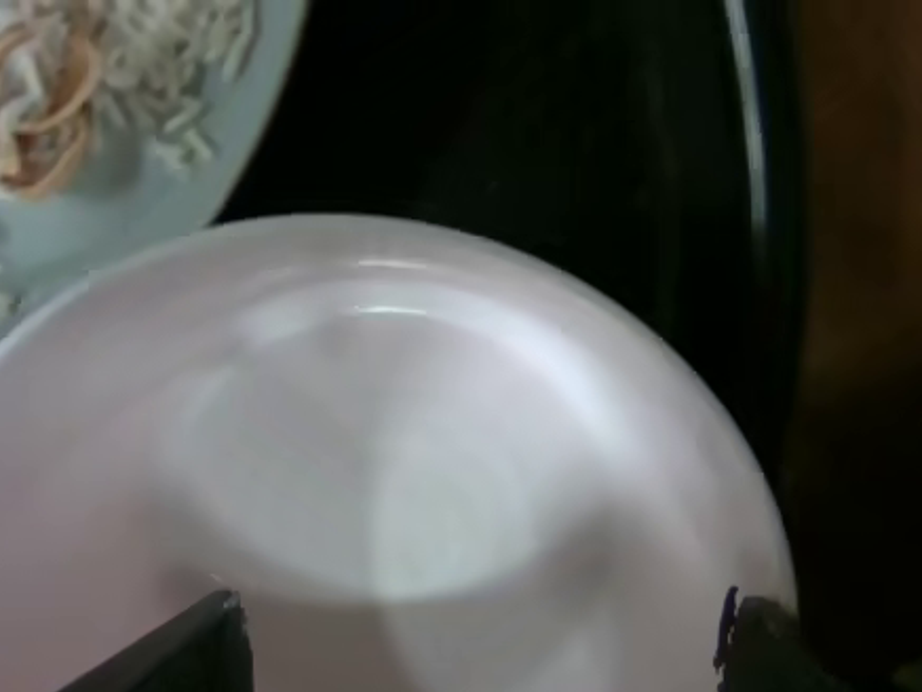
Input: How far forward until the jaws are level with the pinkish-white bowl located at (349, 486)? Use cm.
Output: 4.0 cm
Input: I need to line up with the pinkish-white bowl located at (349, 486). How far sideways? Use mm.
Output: 27 mm to the left
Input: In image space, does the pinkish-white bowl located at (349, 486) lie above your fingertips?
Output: yes
